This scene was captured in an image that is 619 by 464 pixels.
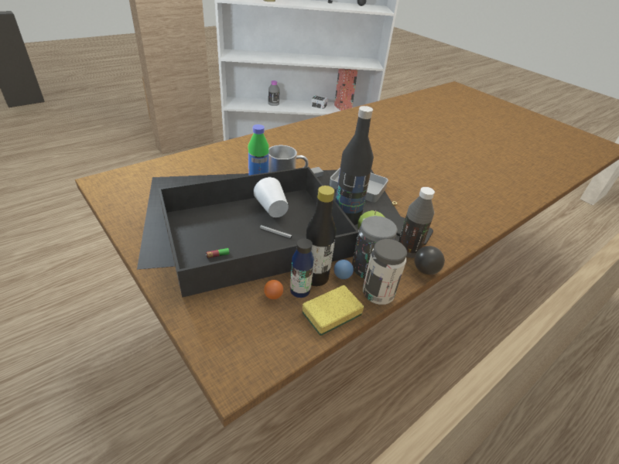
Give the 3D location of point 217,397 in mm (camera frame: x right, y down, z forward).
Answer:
(-153, 273, 659)

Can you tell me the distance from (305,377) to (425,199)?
2.753ft

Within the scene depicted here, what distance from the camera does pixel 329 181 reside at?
3.939 feet

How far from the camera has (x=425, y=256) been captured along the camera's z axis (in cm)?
88.5

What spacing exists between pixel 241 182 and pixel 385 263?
1.554 feet

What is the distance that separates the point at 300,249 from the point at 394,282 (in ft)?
0.67

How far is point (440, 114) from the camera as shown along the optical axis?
1681mm

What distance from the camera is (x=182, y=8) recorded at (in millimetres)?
2128

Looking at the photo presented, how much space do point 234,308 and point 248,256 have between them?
110 millimetres

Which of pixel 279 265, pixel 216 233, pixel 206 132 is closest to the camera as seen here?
pixel 279 265

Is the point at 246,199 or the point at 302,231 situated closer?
the point at 302,231

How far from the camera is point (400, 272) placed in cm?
78.6

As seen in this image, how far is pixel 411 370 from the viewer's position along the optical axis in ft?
4.81

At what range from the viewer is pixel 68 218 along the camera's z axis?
1971mm

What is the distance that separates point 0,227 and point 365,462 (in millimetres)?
1906

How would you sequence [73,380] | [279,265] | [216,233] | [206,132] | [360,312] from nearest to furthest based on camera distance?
[360,312]
[279,265]
[216,233]
[73,380]
[206,132]

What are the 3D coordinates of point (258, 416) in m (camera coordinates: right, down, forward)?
(-0.167, 0.599, 1.291)

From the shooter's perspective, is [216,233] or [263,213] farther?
[263,213]

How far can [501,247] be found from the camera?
206.5 centimetres

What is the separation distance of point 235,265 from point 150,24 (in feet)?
6.01

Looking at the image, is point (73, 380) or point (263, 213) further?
point (73, 380)

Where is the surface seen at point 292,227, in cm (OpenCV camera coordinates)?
(-4.2, -1.1, 101.1)

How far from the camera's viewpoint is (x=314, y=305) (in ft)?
2.59
